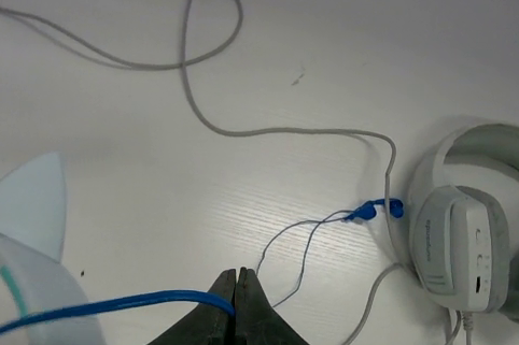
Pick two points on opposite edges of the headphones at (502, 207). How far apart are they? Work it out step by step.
Actual size ≈ 18.8 cm
Edges: (502, 125), (502, 313)
Size in the image = 313 - 125 = 188 px
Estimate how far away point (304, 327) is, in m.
0.408
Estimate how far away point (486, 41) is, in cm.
49.7
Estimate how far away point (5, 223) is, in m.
0.159
